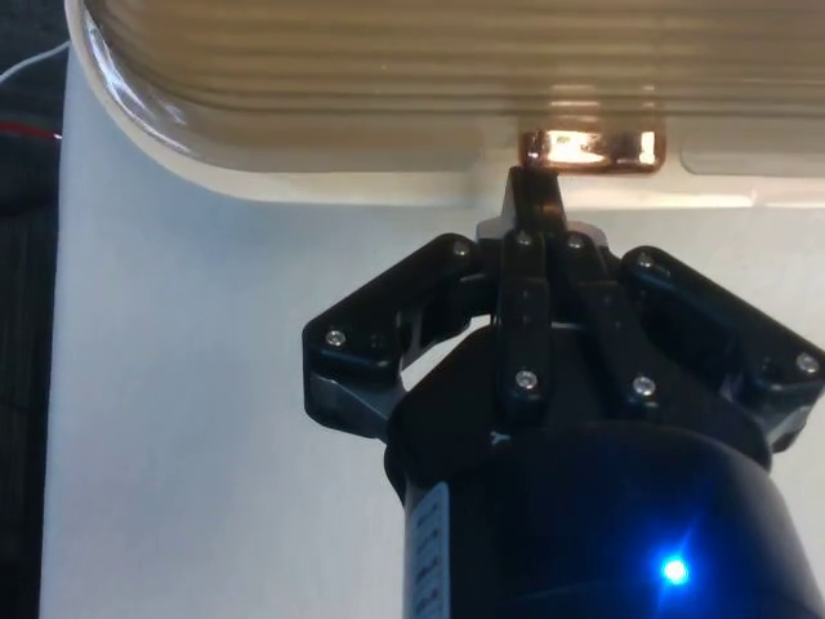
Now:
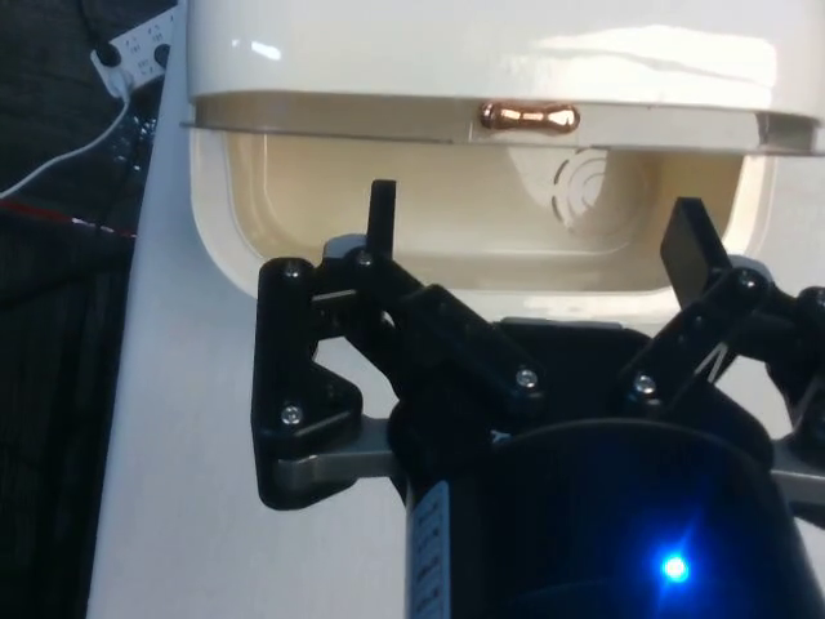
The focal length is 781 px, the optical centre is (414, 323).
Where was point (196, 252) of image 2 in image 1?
[139, 152]
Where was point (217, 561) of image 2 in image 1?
[194, 557]
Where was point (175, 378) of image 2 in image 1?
[124, 326]
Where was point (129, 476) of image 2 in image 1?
[74, 453]
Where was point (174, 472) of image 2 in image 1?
[132, 448]
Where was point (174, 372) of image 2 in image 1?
[122, 317]
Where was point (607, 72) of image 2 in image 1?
out of view
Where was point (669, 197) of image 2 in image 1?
[818, 54]
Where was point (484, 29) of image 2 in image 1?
out of view
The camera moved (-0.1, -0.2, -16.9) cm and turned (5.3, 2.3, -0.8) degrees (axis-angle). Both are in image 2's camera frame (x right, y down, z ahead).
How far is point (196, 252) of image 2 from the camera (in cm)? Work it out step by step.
Same point in image 1: (139, 152)
Lens distortion: small
With the camera's turn undone = (139, 152) rotated by (-5.3, -2.3, 0.8) degrees = (110, 220)
Parallax in x = 110 - 196 = -86 px
Pixels from centre = 110 - 414 = -304 px
Depth = (focal length · move right - pixels from centre · move ahead) / parallax = (781 · (-0.1) - (-304) · (-16.9)) / (-86) = (-78.1 - 5137.6) / (-86) = -5215.7 / (-86) = 60.6 cm
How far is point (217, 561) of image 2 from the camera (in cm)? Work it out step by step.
Same point in image 1: (194, 557)
Lens distortion: small
With the camera's turn undone = (194, 557) rotated by (-5.3, -2.3, 0.8) degrees = (148, 638)
Parallax in y = 638 - 561 = 77 px
Pixels from centre = 638 - 323 = 315 px
Depth = (focal length · move down - pixels from centre · move ahead) / parallax = (781 · (-0.2) - 315 · (-16.9)) / 77 = (-156.2 - (-5323.5)) / 77 = 5167.3 / 77 = 67.1 cm
